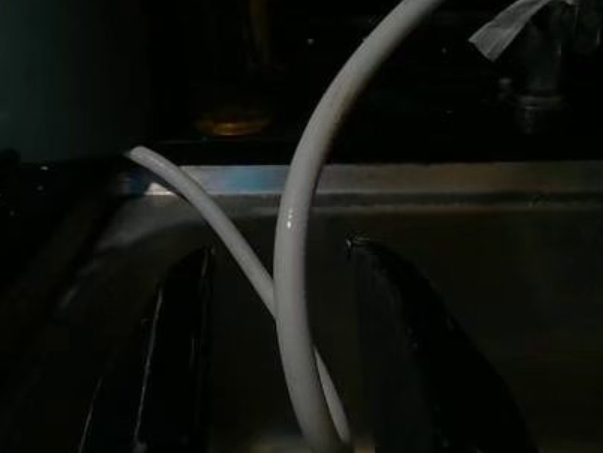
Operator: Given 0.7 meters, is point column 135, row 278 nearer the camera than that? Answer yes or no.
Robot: yes
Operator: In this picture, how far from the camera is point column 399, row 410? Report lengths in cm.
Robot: It's about 8.1 centimeters away.
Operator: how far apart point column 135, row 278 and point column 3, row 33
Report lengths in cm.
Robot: They're about 14.5 centimeters apart.
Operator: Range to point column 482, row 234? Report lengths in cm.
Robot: 35.5 centimeters from the camera.
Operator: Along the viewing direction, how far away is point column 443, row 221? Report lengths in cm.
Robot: Its depth is about 35.4 centimeters.
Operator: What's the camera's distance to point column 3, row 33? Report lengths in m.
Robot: Roughly 0.290 meters from the viewpoint.
